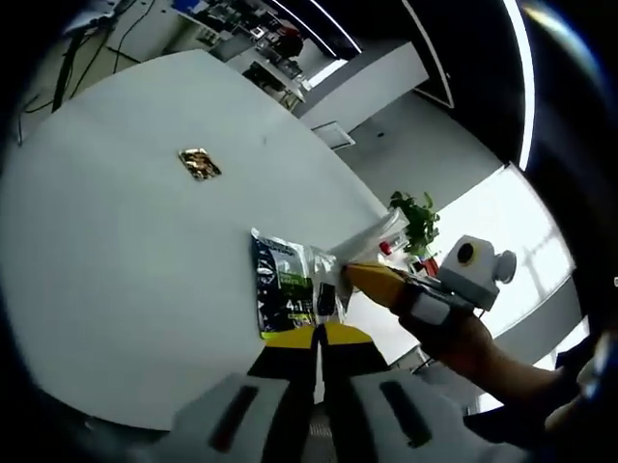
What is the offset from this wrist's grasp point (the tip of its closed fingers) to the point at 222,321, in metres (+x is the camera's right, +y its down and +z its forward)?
(-0.093, 0.047, 0.062)

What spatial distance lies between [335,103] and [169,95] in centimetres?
273.1

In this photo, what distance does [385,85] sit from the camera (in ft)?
7.476

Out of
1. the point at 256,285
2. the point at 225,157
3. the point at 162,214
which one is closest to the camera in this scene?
the point at 162,214

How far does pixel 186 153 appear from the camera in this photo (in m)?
0.262

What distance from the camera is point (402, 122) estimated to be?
2969mm

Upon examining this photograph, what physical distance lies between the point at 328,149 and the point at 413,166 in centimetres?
212.3

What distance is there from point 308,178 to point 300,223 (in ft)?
0.741

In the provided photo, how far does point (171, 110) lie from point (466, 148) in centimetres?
335.5

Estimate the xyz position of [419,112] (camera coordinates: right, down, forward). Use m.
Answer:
(1.904, -2.107, 2.821)

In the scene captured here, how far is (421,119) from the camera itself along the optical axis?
9.083 feet

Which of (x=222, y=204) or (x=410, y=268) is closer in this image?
(x=222, y=204)

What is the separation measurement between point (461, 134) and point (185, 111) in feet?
11.410

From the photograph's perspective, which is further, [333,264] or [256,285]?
[256,285]

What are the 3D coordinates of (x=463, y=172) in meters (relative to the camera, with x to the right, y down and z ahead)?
(2.097, -0.814, 2.191)

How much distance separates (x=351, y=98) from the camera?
7.987ft

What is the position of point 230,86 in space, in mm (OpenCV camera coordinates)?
(-298, -521, 555)

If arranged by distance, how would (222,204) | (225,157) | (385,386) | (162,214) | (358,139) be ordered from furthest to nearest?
(358,139) > (225,157) > (222,204) > (162,214) > (385,386)

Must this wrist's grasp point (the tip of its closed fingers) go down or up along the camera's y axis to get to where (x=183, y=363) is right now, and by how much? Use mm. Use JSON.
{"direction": "down", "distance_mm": 70}

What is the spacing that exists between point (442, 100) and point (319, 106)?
2247 millimetres

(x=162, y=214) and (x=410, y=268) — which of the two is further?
(x=410, y=268)

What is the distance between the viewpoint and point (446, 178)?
2.334 metres

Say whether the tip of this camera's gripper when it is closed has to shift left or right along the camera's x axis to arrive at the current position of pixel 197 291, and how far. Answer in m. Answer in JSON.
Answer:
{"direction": "left", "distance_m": 0.119}

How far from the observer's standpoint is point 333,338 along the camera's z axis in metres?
0.083

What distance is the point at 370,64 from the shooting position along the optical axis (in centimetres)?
200.8

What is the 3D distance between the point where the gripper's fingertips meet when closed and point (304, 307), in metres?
0.181

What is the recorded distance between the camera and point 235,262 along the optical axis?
0.245m
